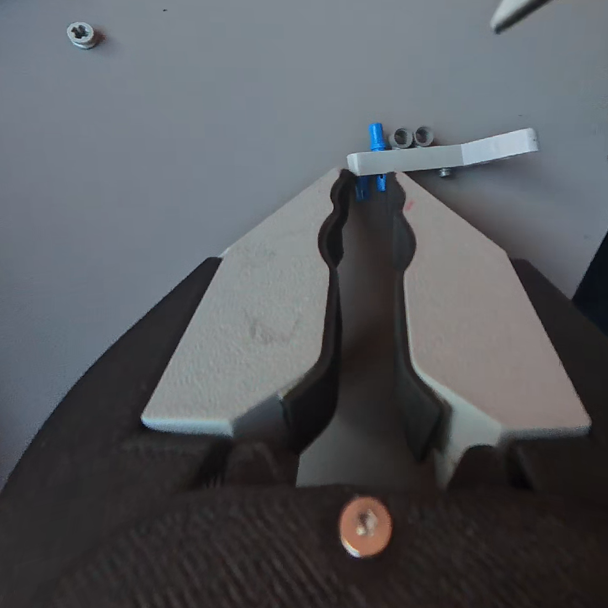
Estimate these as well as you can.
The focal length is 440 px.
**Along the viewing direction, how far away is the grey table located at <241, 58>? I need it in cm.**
about 14.8 cm

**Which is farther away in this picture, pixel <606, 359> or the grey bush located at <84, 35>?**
the grey bush located at <84, 35>

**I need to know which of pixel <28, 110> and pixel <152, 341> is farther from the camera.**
pixel <28, 110>

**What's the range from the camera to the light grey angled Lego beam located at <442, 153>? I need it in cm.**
about 14.6 cm

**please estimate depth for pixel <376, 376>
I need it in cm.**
about 14.8 cm

